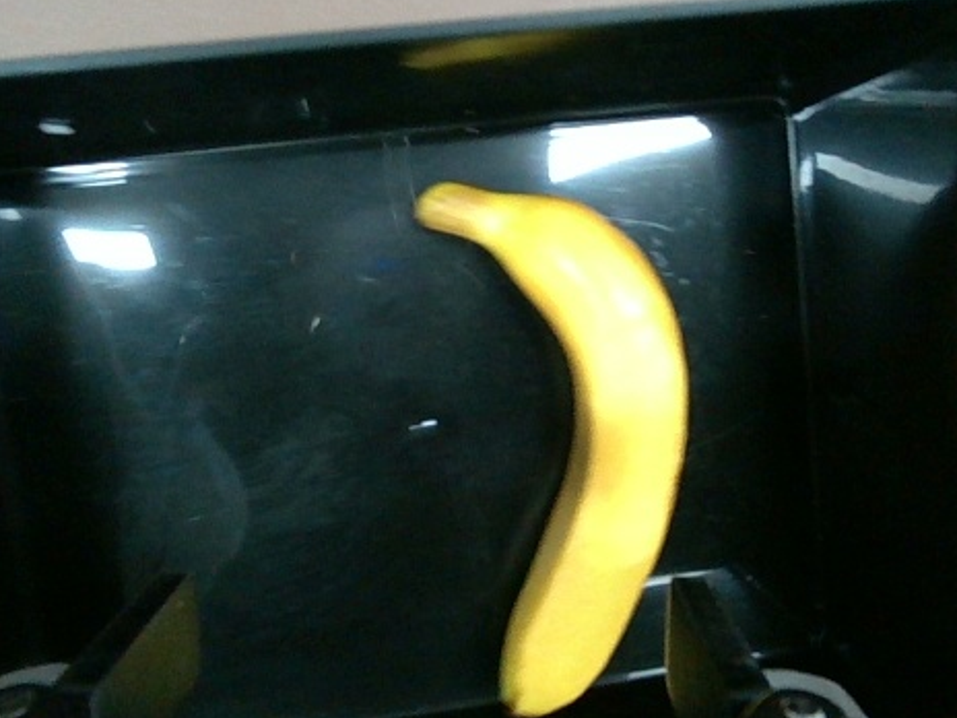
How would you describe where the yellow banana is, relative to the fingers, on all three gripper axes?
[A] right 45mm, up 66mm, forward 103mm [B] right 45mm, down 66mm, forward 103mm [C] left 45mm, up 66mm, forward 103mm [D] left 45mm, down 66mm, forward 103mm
A

